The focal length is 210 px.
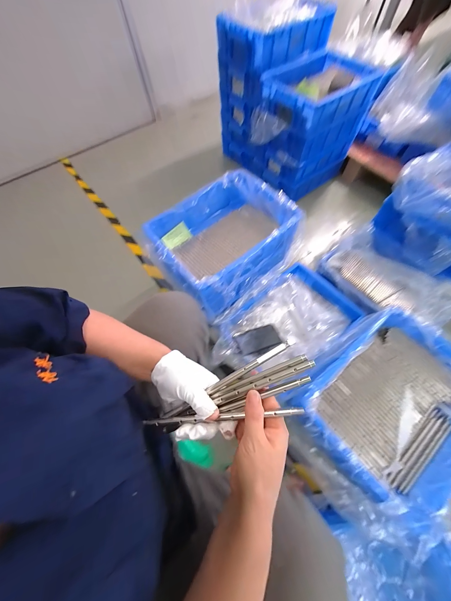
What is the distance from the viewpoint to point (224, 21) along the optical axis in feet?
2.81

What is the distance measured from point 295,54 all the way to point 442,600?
170.8cm

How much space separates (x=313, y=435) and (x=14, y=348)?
551 millimetres

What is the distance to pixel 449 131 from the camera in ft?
2.78

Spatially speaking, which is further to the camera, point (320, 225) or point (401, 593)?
point (320, 225)

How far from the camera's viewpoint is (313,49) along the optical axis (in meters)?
0.87

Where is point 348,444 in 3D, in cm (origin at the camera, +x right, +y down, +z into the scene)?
(29.5, 34.1, 49.0)

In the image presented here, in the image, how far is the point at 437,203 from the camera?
0.63 meters

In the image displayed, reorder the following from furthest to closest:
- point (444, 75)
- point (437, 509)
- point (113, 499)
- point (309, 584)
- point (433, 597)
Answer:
1. point (444, 75)
2. point (433, 597)
3. point (437, 509)
4. point (309, 584)
5. point (113, 499)

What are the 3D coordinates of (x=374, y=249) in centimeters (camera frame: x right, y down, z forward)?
(58.7, -20.4, 81.2)

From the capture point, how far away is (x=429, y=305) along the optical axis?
23.61 inches

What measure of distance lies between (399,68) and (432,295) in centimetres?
121.6

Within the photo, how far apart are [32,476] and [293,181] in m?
1.15

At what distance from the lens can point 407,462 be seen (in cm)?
46.9

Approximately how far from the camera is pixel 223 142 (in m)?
1.25

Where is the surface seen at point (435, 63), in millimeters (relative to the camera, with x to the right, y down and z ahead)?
(1570, -1771, 1538)

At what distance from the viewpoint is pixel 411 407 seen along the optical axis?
0.51m

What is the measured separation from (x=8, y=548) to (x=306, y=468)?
656 mm

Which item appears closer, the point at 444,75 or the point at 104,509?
the point at 104,509

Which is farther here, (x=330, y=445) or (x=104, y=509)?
(x=330, y=445)

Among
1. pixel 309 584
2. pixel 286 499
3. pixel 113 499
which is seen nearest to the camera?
pixel 113 499

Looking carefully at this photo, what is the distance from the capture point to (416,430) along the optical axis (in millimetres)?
494

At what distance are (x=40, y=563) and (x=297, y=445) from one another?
55.3 cm
